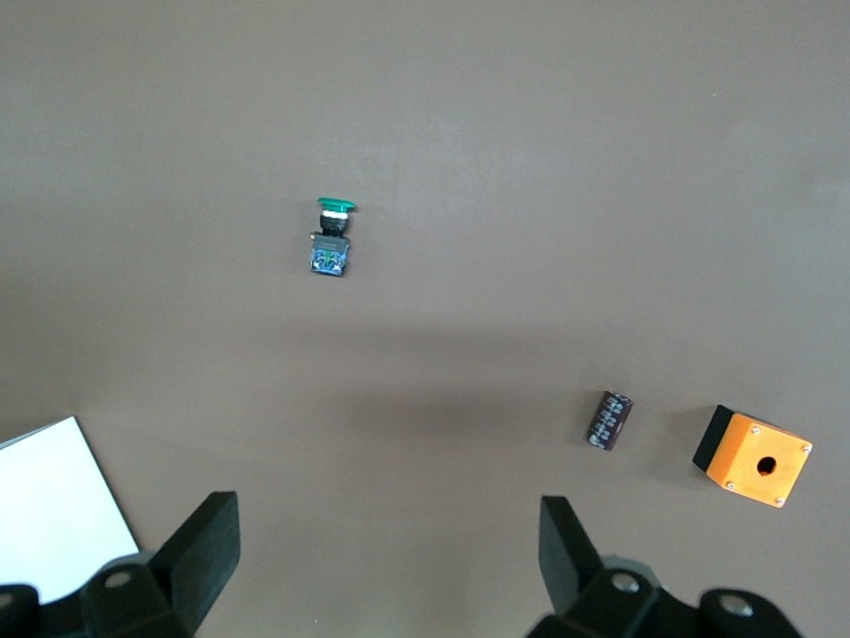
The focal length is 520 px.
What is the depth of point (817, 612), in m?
0.635
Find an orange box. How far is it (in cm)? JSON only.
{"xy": [748, 455], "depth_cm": 53.7}
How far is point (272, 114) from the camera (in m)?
0.541
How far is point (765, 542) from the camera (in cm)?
62.1
